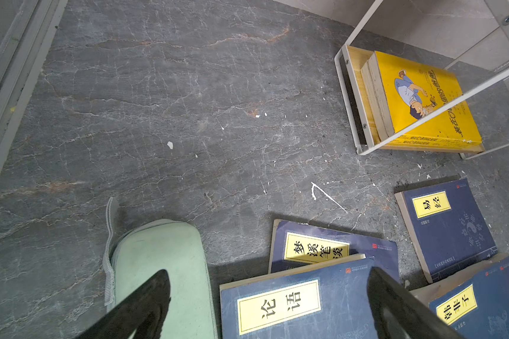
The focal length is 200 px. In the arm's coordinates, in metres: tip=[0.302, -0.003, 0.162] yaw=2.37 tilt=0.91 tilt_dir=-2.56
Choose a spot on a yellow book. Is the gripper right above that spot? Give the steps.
Yellow book: at (423, 98)
Going straight down, the gripper lands at: (232, 271)
Gap right in the image ≈ 0.307 m
Gap up in the image ≈ 0.252 m
Image right, in the arm's axes = (cos(yaw), sin(yaw)) = (cos(2.37), sin(2.37)) = (-0.717, 0.697)
Image up, in the arm's axes = (-sin(yaw), cos(yaw)) = (-0.697, -0.717)
Move = gap right · image right + gap up · image up = 0.307 · (-0.717, 0.697) + 0.252 · (-0.697, -0.717) = (-0.396, 0.033) m
Goal = tip + move = (0.302, -0.003) + (-0.396, 0.033) = (-0.094, 0.030) m
Distance to move = √((-0.396)² + 0.033²) = 0.397 m
Lined up (within 0.02 m)? 0.397 ≥ 0.02, so no
